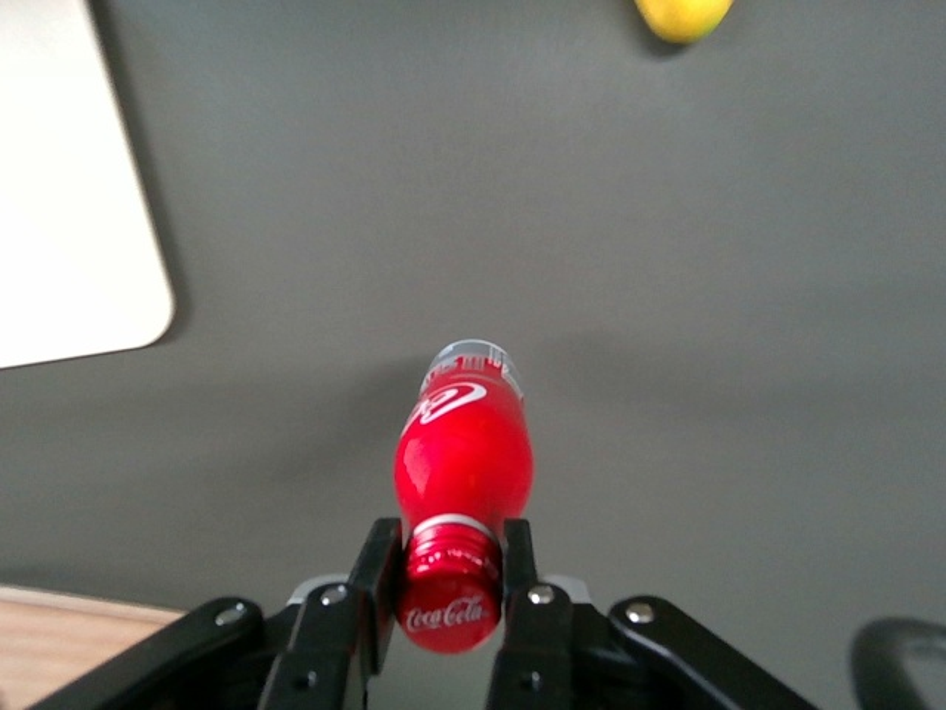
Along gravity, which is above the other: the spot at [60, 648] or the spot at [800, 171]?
The spot at [60, 648] is higher.
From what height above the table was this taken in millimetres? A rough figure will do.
It's 423 mm up.
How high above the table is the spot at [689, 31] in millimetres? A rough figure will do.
Its height is 43 mm.
